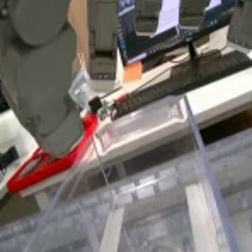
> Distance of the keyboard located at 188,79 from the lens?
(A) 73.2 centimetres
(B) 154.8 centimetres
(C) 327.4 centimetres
(A)
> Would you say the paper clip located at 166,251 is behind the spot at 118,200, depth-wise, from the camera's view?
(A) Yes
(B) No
(B)
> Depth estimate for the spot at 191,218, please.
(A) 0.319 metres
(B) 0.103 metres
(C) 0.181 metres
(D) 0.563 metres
(C)
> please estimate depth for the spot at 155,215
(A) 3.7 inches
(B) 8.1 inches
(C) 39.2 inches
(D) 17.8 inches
(B)
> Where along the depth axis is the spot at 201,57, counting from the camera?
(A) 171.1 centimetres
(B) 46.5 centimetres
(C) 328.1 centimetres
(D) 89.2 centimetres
(D)
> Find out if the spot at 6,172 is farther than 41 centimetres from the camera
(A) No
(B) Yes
(B)
